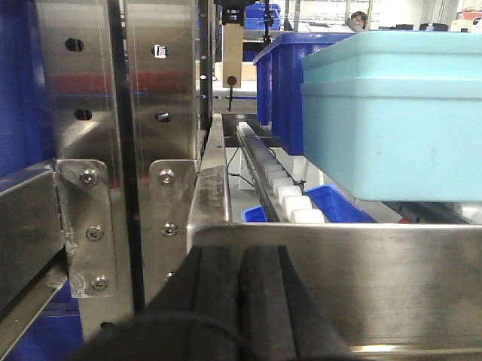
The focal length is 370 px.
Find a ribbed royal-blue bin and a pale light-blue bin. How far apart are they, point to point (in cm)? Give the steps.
Ribbed royal-blue bin: pixel (279, 63), depth ≈ 56.7 cm
Pale light-blue bin: pixel (392, 116), depth ≈ 28.5 cm
Difference in the image plane ≈ 12.8 cm
Depth difference = 56.7 − 28.5 = 28.2 cm
Straight-line distance = √(difference in the image plane² + depth difference²) = √(12.8² + 28.2²) = 31.0 cm
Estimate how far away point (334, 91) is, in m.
0.35
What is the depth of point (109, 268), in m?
0.32
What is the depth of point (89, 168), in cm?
29.2
